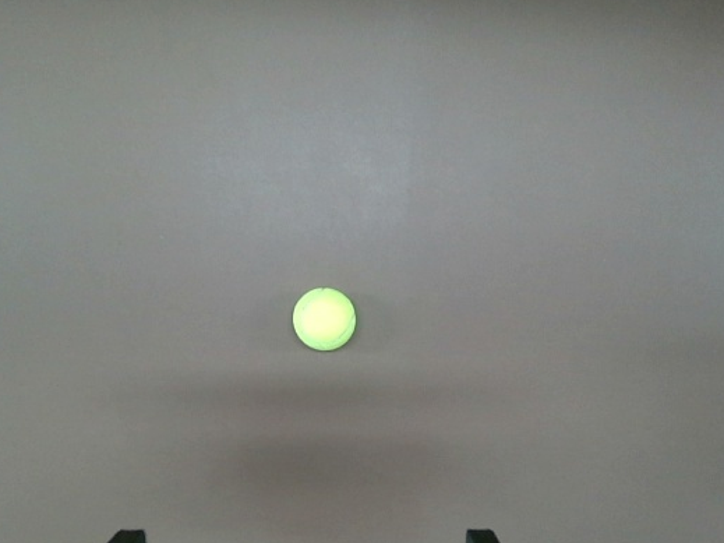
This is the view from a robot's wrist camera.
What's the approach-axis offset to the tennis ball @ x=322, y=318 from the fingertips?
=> 39.4 cm
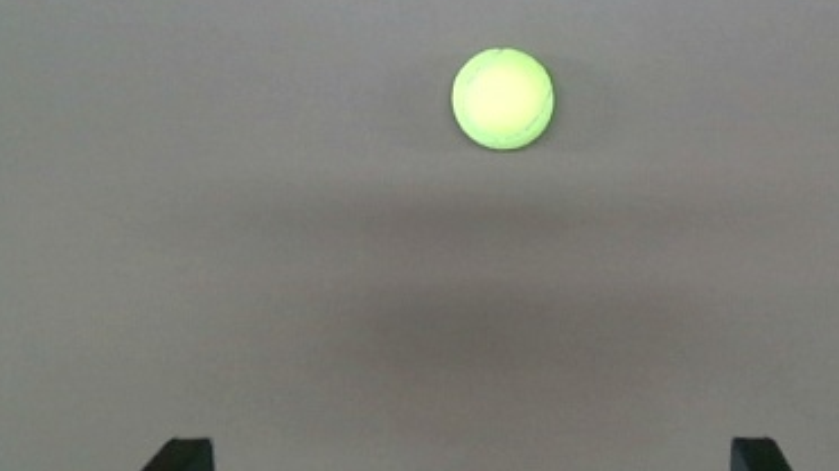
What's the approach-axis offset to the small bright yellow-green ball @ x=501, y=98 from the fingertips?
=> 39.4 cm
